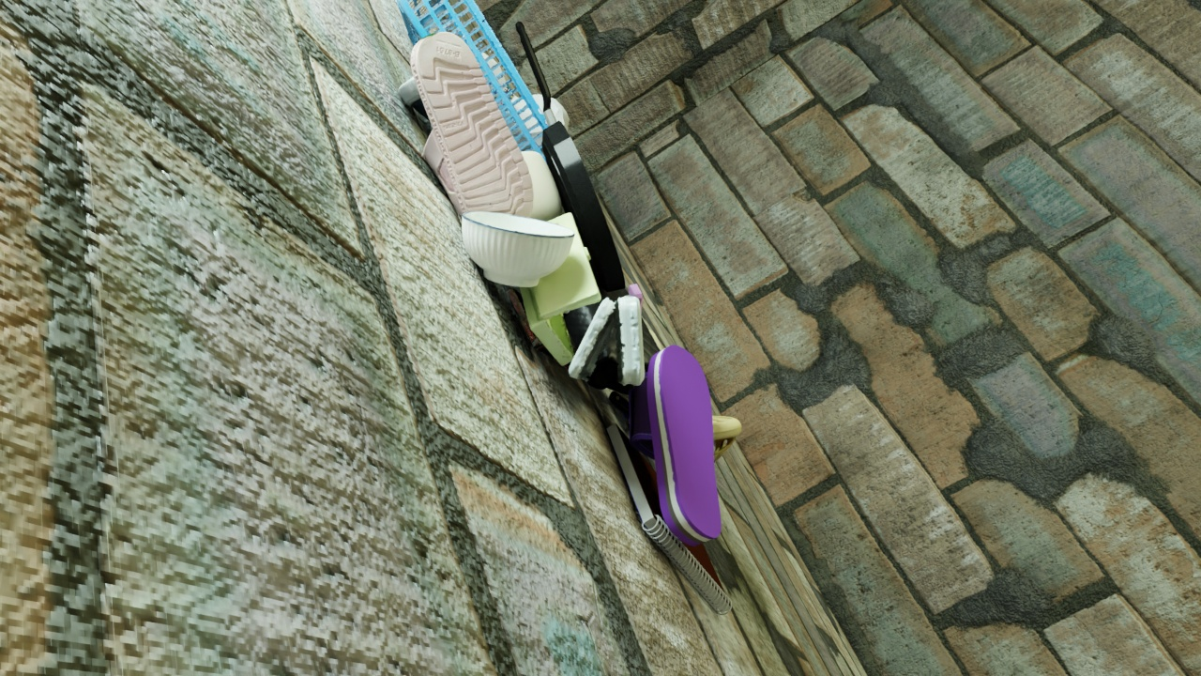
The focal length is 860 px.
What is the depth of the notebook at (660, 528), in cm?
104.1
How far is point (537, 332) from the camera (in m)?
0.99
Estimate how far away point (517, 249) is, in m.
0.87
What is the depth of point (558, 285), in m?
0.93
